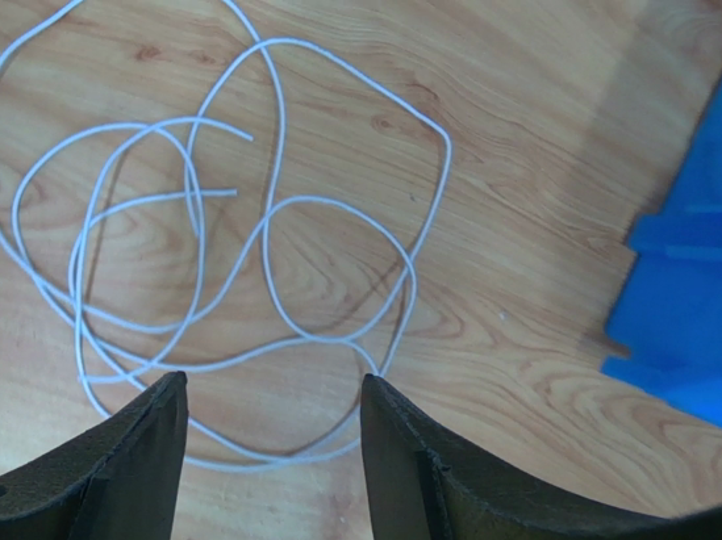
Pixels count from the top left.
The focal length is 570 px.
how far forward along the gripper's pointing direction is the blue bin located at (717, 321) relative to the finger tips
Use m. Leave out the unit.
0.050
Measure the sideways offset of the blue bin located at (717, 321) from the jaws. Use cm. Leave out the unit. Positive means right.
+16.0
